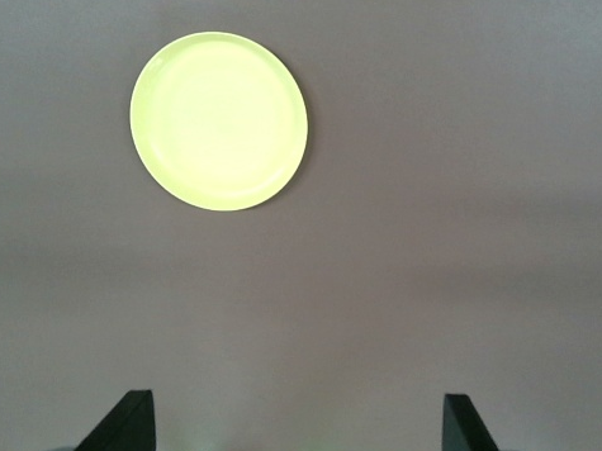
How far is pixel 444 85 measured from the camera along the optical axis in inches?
20.05

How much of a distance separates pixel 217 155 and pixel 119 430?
0.439m

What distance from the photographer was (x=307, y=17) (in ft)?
1.636

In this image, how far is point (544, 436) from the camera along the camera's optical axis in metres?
0.641

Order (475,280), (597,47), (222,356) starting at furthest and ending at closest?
(222,356), (475,280), (597,47)

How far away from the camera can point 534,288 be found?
1.882 feet

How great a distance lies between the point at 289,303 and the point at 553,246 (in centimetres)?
32.1

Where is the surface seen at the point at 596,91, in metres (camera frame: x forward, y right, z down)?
(0.500, 0.316, -0.143)

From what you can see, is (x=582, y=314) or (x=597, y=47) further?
(x=582, y=314)

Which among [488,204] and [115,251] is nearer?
[488,204]

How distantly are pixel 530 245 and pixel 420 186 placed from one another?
0.151 meters

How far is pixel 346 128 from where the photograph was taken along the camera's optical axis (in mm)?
531

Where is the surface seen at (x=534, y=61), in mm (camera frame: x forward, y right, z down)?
(495, 244, -172)

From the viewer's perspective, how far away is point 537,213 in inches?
21.45

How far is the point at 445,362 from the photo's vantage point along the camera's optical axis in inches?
24.17

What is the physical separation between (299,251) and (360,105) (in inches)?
7.11

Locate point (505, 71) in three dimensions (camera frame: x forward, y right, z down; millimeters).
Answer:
(500, 215, -162)

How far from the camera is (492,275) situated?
572 millimetres

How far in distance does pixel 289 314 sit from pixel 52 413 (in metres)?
0.356

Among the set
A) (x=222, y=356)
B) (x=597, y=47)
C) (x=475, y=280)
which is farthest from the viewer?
(x=222, y=356)

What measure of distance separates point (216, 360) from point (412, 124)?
1.242ft

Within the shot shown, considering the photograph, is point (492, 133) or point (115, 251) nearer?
point (492, 133)

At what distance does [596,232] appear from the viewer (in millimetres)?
547
